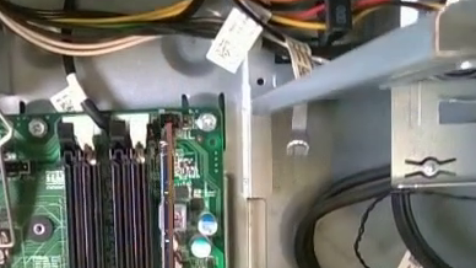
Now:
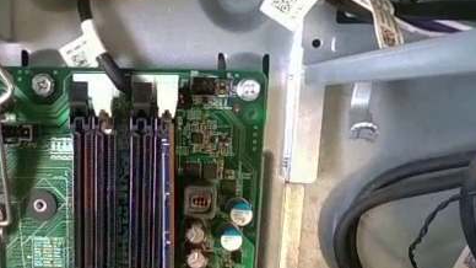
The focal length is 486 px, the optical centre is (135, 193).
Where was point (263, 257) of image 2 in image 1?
[233, 265]
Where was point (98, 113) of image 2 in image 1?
[83, 147]
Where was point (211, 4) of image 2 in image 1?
[173, 55]
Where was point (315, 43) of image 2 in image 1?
[260, 81]
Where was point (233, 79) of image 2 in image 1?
[194, 114]
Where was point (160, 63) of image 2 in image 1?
[133, 105]
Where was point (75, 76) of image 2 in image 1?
[63, 119]
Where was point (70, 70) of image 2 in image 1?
[60, 115]
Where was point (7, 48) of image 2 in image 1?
[8, 100]
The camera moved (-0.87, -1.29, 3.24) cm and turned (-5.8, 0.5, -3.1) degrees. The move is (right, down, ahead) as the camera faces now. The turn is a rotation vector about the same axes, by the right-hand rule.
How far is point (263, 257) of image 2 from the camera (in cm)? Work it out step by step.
Match in image 1: (233, 265)
Lens distortion: small
With the camera's turn undone = (233, 265) rotated by (5.8, -0.5, 3.1) degrees = (225, 220)
Parallax in x = 225 - 263 = -38 px
Pixels from centre = 225 - 135 = 90 px
Depth = (focal length · move right - pixels from centre · move ahead) / parallax = (486 · (-0.87) - 90 · 3.24) / (-38) = (-422.82 - 291.6) / (-38) = -714.42 / (-38) = 18.8 cm
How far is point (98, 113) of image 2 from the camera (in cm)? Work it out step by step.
Match in image 1: (83, 147)
Lens distortion: small
With the camera's turn undone = (83, 147) rotated by (5.8, -0.5, 3.1) degrees = (82, 94)
Parallax in y = 94 - 113 = -19 px
Pixels from centre = 94 - 193 = -99 px
Depth = (focal length · move down - pixels from centre · move ahead) / parallax = (486 · (-1.29) - (-99) · 3.24) / (-19) = (-626.94 - (-320.76)) / (-19) = -306.18 / (-19) = 16.1 cm
